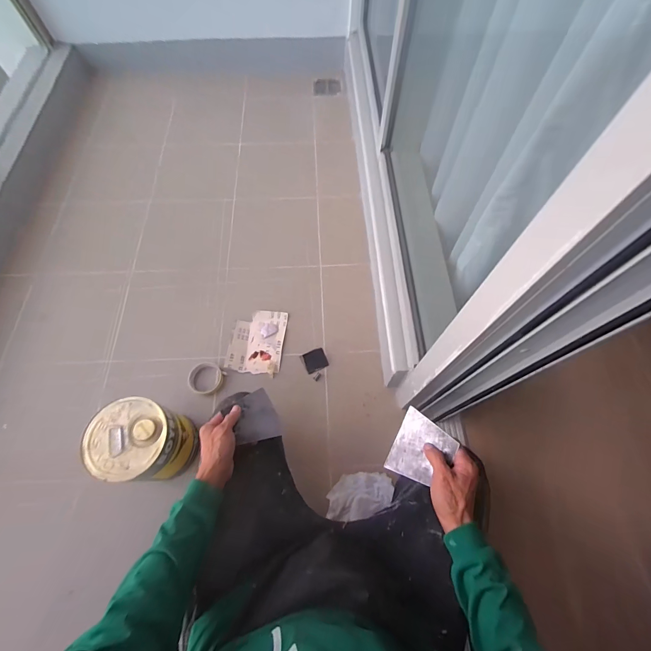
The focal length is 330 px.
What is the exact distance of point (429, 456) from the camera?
1.628ft

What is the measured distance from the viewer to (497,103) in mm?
573

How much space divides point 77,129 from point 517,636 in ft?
5.895

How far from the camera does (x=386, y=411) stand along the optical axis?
858 millimetres

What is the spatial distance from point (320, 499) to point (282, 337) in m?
0.424

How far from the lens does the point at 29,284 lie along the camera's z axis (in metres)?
0.975

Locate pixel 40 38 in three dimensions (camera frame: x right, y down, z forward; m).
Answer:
(-1.133, -1.139, 1.310)

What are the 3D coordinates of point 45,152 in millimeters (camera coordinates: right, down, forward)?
(-970, -600, 1146)

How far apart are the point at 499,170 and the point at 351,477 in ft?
2.367

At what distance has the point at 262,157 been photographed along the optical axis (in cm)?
125.7

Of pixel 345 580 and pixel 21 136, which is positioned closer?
pixel 345 580

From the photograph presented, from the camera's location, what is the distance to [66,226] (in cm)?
106.3

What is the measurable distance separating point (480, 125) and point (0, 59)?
78.33 inches

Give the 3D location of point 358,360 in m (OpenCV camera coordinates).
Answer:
(0.091, 0.097, 0.909)

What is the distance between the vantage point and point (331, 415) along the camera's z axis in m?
0.861

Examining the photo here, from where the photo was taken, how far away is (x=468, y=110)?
26.35 inches

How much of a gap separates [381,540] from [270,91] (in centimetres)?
162.9

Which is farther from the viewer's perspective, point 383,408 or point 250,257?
point 250,257

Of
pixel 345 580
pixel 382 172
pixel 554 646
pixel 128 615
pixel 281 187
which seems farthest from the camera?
pixel 281 187

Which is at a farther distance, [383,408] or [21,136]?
[21,136]

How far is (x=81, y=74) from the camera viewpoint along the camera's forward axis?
4.296ft

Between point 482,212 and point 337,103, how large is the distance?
1.088 meters

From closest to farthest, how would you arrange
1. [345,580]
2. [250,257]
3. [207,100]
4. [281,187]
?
[345,580]
[250,257]
[281,187]
[207,100]
